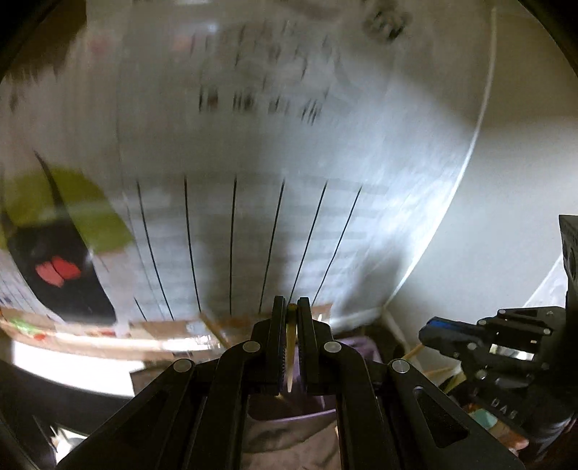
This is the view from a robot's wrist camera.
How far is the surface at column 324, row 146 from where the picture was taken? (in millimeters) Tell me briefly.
Depth: 171 mm.
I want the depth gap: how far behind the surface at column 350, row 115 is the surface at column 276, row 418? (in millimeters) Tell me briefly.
Just about 36 mm.
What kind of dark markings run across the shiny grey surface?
Lines
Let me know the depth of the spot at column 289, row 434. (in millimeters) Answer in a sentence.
It's 244 mm away.
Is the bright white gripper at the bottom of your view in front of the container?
The gripper at the bottom of the view is in front of the container, but it is black, not white.
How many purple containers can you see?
Just one
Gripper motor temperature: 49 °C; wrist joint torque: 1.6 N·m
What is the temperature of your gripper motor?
My gripper motor is at 49 °C.
